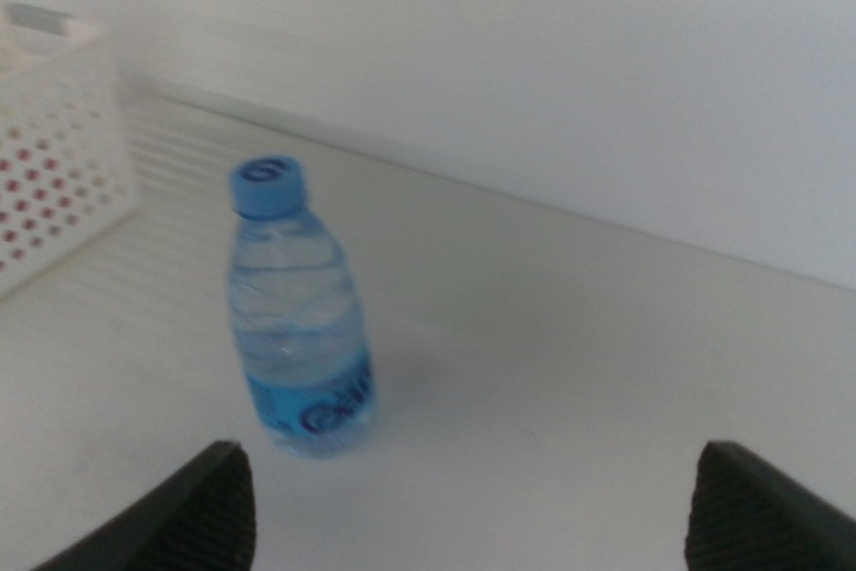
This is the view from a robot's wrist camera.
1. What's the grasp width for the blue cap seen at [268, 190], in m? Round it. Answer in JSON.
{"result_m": 0.03}
